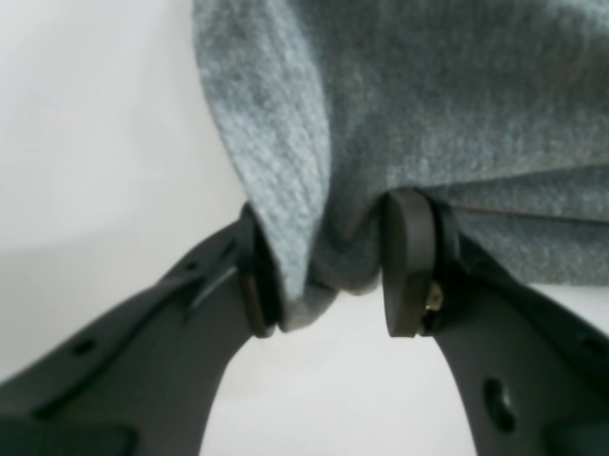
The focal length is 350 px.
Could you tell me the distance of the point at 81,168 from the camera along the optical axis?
0.460ft

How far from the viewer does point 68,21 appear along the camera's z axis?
0.128 m

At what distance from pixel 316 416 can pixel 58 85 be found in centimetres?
16.8

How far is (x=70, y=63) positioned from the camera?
0.132m

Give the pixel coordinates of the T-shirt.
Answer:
(469, 126)

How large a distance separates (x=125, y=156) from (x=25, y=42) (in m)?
0.050

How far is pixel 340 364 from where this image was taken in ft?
0.480

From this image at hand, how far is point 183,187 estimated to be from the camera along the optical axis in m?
0.137

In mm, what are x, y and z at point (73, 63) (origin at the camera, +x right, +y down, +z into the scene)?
(-81, -59, 132)

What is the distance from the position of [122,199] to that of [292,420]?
0.119 metres

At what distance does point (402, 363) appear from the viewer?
13.9 centimetres

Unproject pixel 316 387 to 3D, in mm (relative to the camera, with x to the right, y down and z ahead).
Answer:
(6, 71, 152)

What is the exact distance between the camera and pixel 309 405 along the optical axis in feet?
0.507

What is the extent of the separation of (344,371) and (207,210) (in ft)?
0.289

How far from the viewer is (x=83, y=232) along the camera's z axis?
145mm
